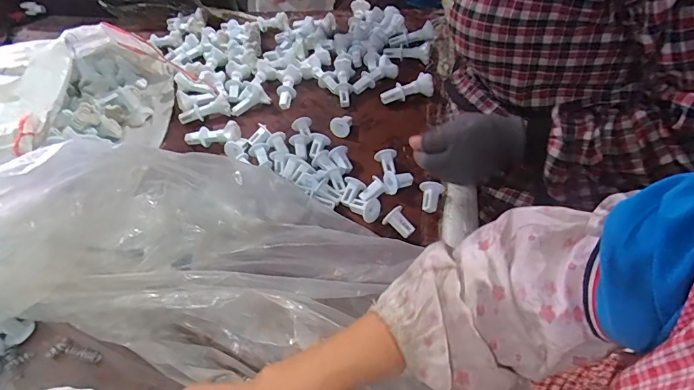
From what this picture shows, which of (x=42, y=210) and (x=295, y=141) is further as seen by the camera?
(x=295, y=141)

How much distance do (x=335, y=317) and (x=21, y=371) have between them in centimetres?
35.9

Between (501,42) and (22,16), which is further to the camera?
(22,16)

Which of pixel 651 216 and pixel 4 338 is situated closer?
pixel 651 216

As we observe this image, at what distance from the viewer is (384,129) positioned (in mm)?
654

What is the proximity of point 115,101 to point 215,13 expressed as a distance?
33.9cm

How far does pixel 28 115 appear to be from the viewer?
1.582 ft

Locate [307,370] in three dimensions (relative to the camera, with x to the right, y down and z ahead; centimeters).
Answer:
(-3.2, 14.4, 34.0)

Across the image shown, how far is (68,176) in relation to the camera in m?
0.415

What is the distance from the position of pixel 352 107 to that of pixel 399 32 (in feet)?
0.656

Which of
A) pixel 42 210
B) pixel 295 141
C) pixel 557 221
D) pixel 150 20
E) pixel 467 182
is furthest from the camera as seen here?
pixel 150 20

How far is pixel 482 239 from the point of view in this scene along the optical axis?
0.373 m

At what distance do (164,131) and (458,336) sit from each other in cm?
58.5

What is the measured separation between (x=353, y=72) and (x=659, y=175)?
47.5 cm

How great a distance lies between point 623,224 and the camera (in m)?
0.281

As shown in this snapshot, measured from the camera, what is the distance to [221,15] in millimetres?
932

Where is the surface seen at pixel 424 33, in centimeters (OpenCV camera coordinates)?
(14.2, -29.7, 76.2)

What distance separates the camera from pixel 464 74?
61.2cm

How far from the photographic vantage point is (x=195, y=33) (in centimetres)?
84.3

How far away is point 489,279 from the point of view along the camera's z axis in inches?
13.37

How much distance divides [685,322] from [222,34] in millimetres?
829

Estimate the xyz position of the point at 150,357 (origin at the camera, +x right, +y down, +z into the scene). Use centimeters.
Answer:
(-20.9, 17.4, 44.3)

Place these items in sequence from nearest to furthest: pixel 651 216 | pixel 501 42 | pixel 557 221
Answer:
pixel 651 216
pixel 557 221
pixel 501 42
